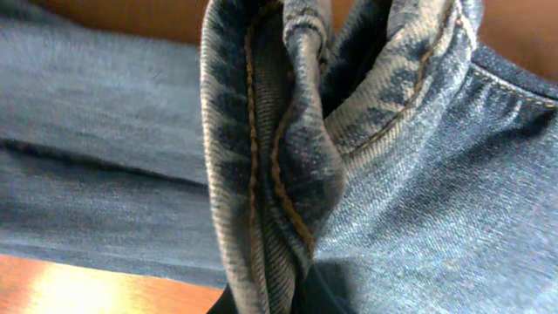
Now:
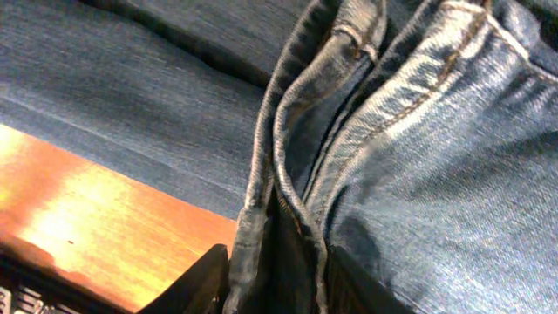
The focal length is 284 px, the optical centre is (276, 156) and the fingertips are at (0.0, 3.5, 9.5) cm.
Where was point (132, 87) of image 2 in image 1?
[8, 198]
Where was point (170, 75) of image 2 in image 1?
[30, 182]
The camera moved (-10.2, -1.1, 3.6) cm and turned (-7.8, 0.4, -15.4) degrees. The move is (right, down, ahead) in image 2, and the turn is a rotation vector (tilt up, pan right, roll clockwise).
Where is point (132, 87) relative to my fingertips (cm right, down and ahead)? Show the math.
Same point in image 1: (8, 198)
Lens distortion: small
Corrected for the turn = (8, 198) rotated by (7.8, -0.4, 15.4) degrees = (6, 86)
Shift in x = 6 - 132 = -126 px
Pixels from centre = 6 - 276 = -270 px
Depth = (focal length · move right - pixels from centre · move ahead) / shift = (284 · (-10.2) - (-270) · 3.6) / (-126) = (-2896.8 - (-972)) / (-126) = -1924.8 / (-126) = 15.3 cm
Right of the camera = (x - centre x) · depth / focal length = (132 - 276) · 15.3 / 284 = -7.8 cm
Down from the camera = (y - centre y) · depth / focal length = (87 - 156) · 15.3 / 284 = -3.7 cm
Offset = (right, down, depth) - fingertips = (-7.8, -3.7, 15.3) - (0.0, 3.5, 9.5) = (-7.8, -7.2, 5.8) cm
Between the fingers? no
